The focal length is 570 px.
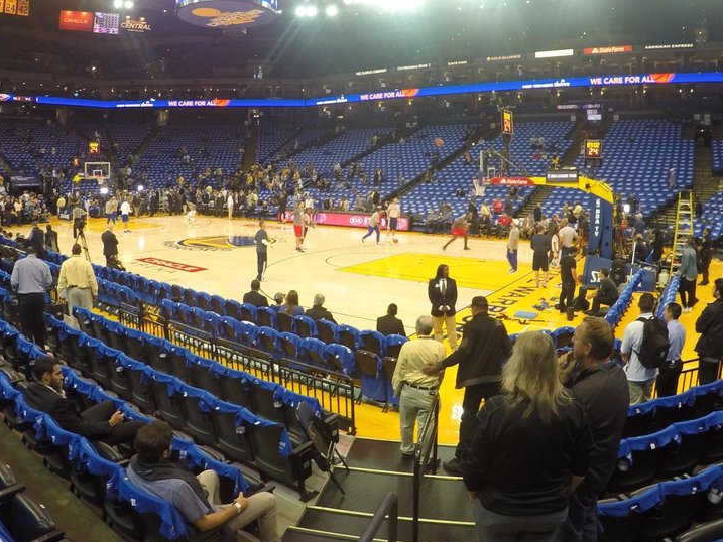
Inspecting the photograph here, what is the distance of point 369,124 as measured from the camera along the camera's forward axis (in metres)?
40.4

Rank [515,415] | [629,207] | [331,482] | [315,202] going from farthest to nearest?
[315,202] → [629,207] → [331,482] → [515,415]

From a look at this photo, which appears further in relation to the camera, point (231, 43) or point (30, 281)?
point (231, 43)

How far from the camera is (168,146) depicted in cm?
4165

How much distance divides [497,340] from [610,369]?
196 centimetres

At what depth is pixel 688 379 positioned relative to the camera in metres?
7.86

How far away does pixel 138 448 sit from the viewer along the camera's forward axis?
3.45 metres

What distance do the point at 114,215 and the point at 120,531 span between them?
73.9 ft

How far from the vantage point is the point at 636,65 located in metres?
29.3

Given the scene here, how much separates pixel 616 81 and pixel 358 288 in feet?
76.9

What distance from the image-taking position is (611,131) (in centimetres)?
2974

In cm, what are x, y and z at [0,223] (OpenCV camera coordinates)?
(-1560, -218, 2475)

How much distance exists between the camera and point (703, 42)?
92.9ft

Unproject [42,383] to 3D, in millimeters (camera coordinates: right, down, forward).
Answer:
(-2789, 954, 5182)

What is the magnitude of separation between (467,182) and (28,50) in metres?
34.9

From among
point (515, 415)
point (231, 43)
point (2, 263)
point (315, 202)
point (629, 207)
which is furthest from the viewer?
point (231, 43)

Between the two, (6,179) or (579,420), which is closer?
(579,420)

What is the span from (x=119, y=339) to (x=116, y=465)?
4.41 m

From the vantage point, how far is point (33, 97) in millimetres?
39866

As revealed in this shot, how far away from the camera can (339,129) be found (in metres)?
40.9

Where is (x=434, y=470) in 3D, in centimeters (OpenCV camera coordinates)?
(64, 172, 519)

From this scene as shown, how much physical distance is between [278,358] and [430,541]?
3884 millimetres
